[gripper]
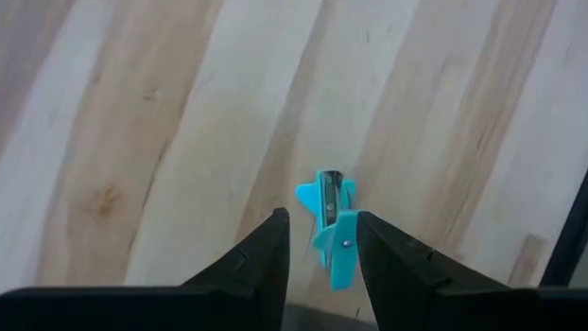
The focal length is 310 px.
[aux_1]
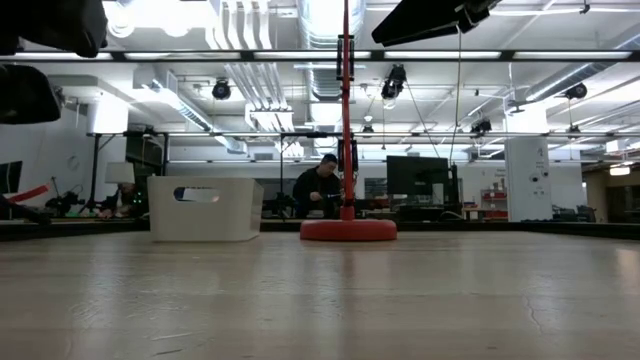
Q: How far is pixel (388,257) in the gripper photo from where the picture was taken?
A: 7.7 cm
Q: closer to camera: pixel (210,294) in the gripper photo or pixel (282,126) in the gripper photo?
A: Pixel (210,294) in the gripper photo
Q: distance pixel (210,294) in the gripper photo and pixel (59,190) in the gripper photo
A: 14.3 cm
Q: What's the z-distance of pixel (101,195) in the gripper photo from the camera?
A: 14.3 cm
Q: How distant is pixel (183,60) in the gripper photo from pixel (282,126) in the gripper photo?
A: 5.5 cm
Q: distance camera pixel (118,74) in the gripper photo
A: 13.9 cm
